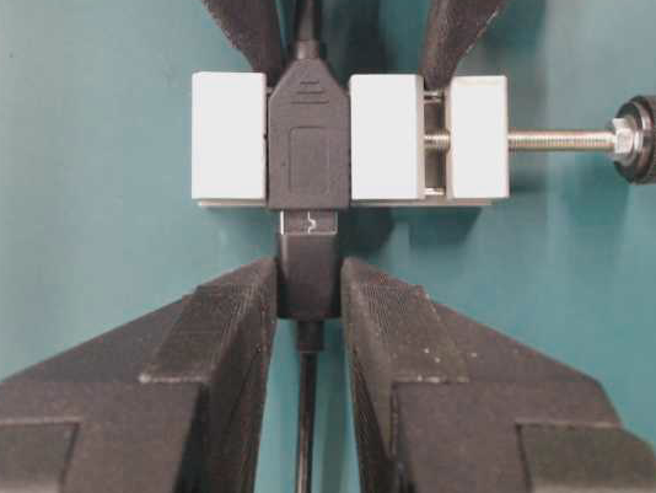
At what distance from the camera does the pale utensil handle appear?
I don't see any pale utensil handle in this image.
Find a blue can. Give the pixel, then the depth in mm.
No blue can in view, so I can't say.
